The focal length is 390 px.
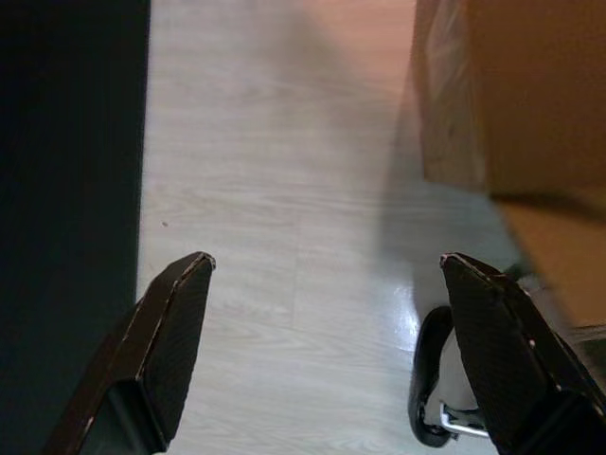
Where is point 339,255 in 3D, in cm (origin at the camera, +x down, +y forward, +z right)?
(4.5, 58.4, 5.0)

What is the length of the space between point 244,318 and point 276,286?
3.22 inches

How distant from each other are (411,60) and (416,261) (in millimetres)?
283

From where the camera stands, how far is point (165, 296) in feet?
0.267

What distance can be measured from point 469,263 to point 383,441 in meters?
0.603

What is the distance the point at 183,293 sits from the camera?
0.278 ft

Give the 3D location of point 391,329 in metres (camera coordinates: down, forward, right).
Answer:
(0.156, 0.575, 0.128)

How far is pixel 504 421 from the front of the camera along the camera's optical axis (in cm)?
7.8

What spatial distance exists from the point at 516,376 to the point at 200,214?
61.3 cm

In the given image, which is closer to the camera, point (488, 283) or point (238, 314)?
point (488, 283)

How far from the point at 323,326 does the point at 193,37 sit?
505mm

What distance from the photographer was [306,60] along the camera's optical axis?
1.912ft

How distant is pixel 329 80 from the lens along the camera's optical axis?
57.4cm

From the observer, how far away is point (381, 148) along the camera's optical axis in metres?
0.555

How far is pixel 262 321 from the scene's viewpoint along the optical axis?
0.628m

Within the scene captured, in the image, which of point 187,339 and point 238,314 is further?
point 238,314

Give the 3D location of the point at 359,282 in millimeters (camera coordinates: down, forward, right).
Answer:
(86, 579, 80)

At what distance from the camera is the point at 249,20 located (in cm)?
61.0

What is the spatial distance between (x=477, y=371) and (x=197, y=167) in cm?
60.9

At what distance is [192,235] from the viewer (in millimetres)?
649

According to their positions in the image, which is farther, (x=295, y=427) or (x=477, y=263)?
(x=295, y=427)
